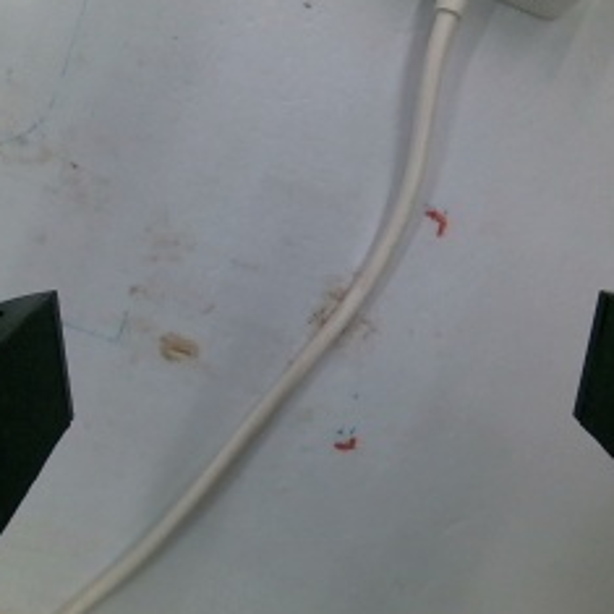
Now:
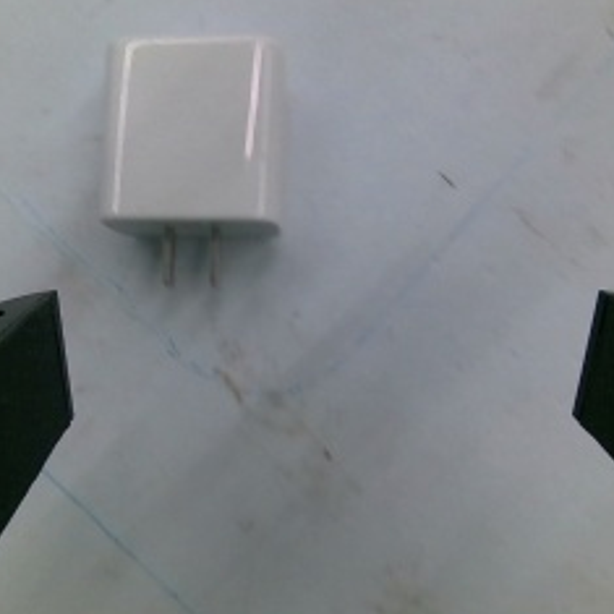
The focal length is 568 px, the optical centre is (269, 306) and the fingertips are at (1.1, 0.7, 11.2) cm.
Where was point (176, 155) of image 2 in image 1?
out of view
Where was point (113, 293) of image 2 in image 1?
out of view
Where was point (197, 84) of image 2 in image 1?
out of view
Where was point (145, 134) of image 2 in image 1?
out of view
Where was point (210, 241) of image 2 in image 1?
out of view
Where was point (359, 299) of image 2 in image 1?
[48, 41]
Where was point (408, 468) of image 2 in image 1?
[133, 152]
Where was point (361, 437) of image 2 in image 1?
[93, 143]
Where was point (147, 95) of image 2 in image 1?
out of view
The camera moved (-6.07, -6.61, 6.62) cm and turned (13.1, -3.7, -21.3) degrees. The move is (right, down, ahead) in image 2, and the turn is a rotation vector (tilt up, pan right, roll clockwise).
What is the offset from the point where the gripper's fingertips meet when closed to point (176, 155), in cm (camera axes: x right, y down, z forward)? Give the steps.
Match in image 1: out of view, so can't triangulate
Estimated depth ≈ 14.1 cm
Right of the camera = (x - centre x) × depth / focal length = (176 - 269) × 14.1 / 568 = -2.3 cm
Down from the camera = (y - centre y) × depth / focal length = (155 - 306) × 14.1 / 568 = -3.7 cm
Offset = (right, down, depth) - fingertips = (-2.3, -3.7, 14.1) - (1.1, 0.7, 11.2) = (-3.4, -4.4, 2.9) cm
Between the fingers? no
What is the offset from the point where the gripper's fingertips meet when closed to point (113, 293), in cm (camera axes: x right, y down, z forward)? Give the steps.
Match in image 1: out of view, so can't triangulate
Estimated depth ≈ 16.7 cm
Right of the camera = (x - centre x) × depth / focal length = (113 - 269) × 16.7 / 568 = -4.6 cm
Down from the camera = (y - centre y) × depth / focal length = (293 - 306) × 16.7 / 568 = -0.4 cm
Offset = (right, down, depth) - fingertips = (-4.6, -0.4, 16.7) - (1.1, 0.7, 11.2) = (-5.7, -1.1, 5.5) cm
Between the fingers? no
